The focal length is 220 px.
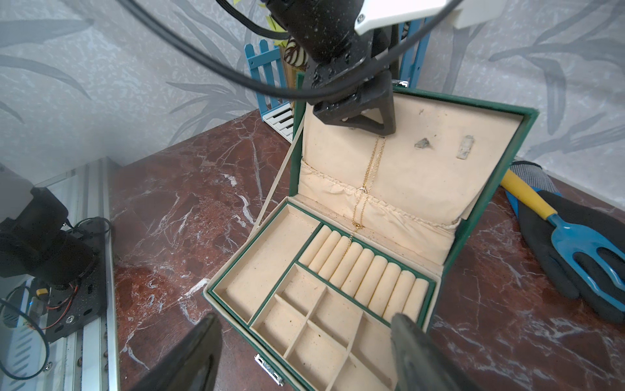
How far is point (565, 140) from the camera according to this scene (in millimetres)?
389

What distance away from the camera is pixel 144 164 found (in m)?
0.530

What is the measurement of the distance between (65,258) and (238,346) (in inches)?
11.36

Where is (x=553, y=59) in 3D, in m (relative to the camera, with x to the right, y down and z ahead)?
(0.410, -0.212, 0.361)

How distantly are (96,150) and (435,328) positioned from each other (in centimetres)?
78.1

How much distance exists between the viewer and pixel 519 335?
0.842 ft

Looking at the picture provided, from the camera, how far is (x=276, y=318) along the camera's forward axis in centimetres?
25.2

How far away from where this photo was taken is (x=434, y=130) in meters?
0.224

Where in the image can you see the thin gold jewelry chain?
(366, 180)

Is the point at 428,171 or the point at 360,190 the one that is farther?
the point at 360,190

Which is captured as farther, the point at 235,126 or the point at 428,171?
the point at 235,126

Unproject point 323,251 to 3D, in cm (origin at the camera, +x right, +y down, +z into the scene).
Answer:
(2.3, 6.5, 28.7)

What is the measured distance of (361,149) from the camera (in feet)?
0.898

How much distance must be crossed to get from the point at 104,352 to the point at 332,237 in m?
0.335

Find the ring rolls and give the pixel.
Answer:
(371, 272)

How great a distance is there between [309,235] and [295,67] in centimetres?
22.2

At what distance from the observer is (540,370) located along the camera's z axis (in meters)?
0.236

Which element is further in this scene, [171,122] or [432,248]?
[171,122]

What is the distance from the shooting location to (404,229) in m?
0.265
